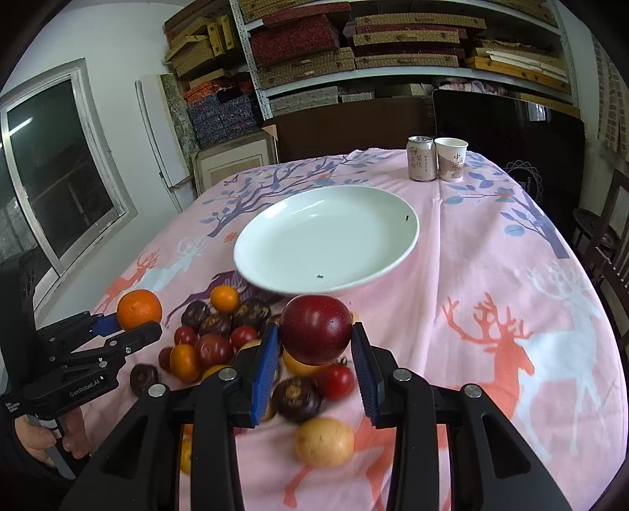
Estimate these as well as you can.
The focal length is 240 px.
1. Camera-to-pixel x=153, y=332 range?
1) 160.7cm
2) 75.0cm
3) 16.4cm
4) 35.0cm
3)
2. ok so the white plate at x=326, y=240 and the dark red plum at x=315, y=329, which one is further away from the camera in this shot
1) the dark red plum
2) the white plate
2)
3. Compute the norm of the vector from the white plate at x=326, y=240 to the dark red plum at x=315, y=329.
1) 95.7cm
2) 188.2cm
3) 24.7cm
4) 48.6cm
3)
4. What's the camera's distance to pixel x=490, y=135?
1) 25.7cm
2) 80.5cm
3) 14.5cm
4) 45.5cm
2)
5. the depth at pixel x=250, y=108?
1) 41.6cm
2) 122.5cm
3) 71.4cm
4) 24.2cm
2)
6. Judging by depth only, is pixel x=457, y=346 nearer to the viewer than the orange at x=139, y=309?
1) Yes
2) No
2)
